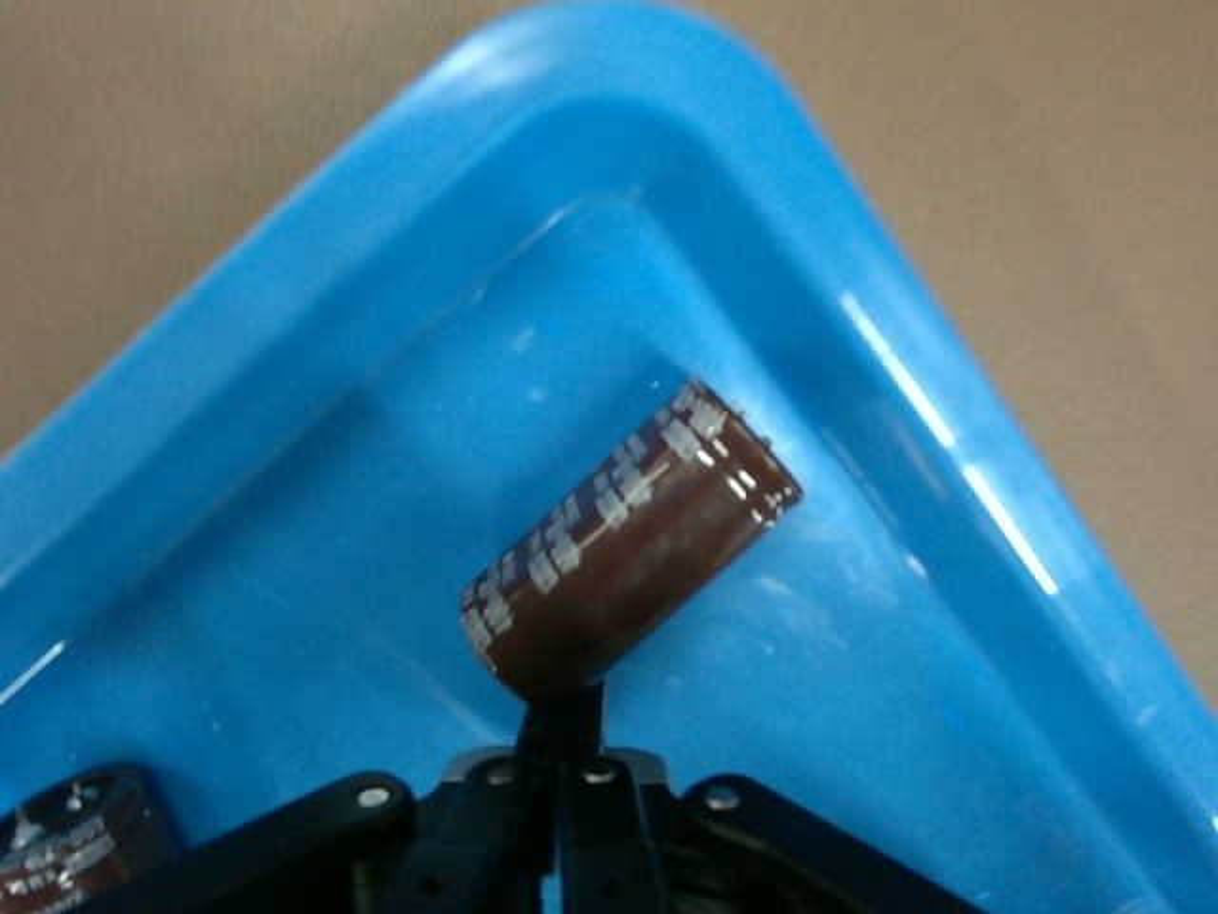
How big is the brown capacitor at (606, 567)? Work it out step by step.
Actual size ≈ 6.0 cm
Endpoints: (494, 673), (753, 431)
Size in pixels = √((753 − 494)² + (673 − 431)²) = 354 px
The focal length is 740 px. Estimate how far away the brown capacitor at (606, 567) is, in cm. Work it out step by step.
Depth = focal length × actual size ÷ size in pixels = 740 × 6.0 ÷ 354 = 12.5 cm
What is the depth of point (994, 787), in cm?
16.8
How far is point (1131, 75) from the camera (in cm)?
13.4
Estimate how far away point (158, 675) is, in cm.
14.9
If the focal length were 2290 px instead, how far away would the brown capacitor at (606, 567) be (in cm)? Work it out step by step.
Depth = focal length × actual size ÷ size in pixels = 2290 × 6.0 ÷ 354 = 38.8 cm
